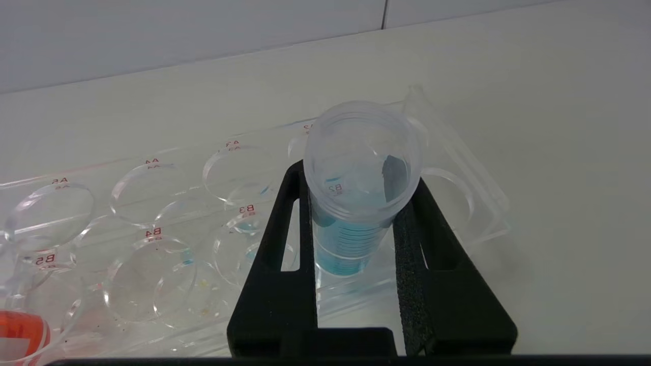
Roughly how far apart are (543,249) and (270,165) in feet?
0.616

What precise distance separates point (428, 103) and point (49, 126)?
1.034ft

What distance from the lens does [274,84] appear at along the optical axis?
0.296 m

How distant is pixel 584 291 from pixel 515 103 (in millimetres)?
162

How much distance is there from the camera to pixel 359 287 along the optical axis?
188 mm

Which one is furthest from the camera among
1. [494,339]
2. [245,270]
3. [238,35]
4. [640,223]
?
[238,35]

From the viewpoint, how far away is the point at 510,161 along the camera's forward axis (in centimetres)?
24.4

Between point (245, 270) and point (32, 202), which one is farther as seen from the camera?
point (32, 202)

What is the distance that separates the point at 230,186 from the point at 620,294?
9.73 inches

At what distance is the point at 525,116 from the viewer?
27.3cm

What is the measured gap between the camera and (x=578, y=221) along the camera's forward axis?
214mm

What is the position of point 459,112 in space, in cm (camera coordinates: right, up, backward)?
(11.5, 5.7, -27.5)

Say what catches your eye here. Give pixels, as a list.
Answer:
- clear rack (457, 168)
- red-orange tube (20, 332)

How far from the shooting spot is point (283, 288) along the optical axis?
75mm

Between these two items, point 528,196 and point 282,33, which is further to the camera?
point 282,33

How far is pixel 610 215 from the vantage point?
21.7cm

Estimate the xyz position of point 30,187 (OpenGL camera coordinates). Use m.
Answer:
(-0.206, -0.005, -0.229)

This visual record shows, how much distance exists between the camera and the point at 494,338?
0.205 ft
